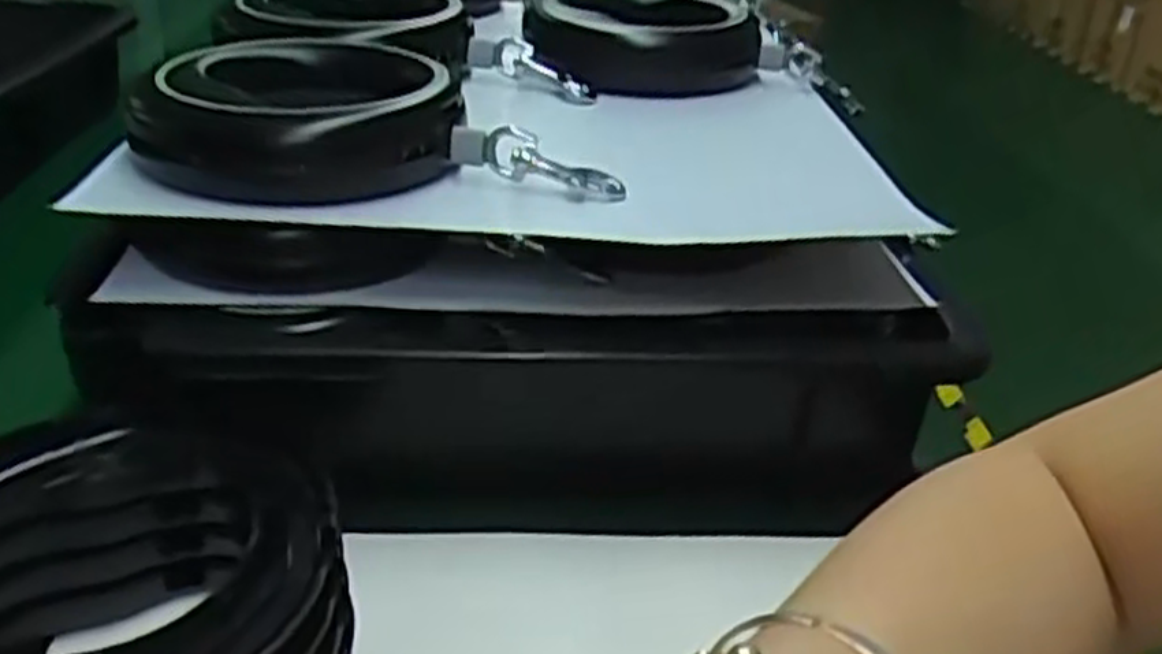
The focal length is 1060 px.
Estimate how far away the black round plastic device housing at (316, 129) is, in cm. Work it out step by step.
Edge pixels: (126, 120), (459, 120)
Real size: about 13.6 cm
Apparent size = 459 - 126 = 333 px
Distance from the camera = focal length * real size / apparent size = 1060 * 13.6 / 333 = 43.3 cm
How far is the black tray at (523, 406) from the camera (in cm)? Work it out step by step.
Edge pixels: (64, 353), (987, 359)
Real size: about 35.6 cm
Apparent size = sqrt((987 - 64)^2 + (359 - 353)^2) = 923 px
Distance from the camera = focal length * real size / apparent size = 1060 * 35.6 / 923 = 40.9 cm
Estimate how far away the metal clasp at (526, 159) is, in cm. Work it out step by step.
Edge pixels: (484, 138), (625, 198)
Real size: about 6.1 cm
Apparent size = sqrt((625 - 484)^2 + (198 - 138)^2) = 153 px
Distance from the camera = focal length * real size / apparent size = 1060 * 6.1 / 153 = 42.3 cm
